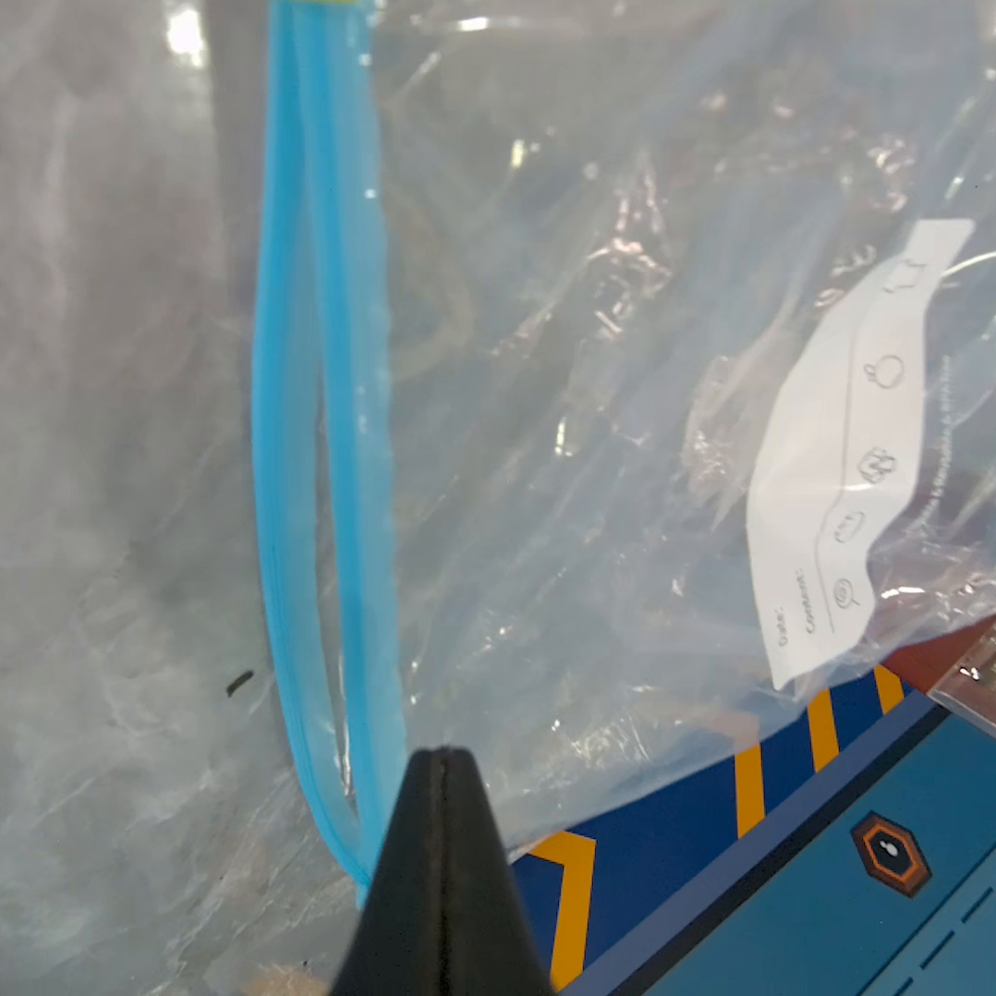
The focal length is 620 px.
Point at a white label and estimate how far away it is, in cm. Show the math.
Location: (834, 478)
Edges: (786, 683), (886, 260)
Apparent size = √((886 − 786)² + (683 − 260)²) = 435 px
Actual size ≈ 11.9 cm
Distance from the camera = focal length × actual size / apparent size = 620 × 11.9 / 435 = 17.0 cm
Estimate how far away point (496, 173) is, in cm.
10.2
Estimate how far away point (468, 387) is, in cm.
12.5
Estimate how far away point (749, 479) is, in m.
0.17
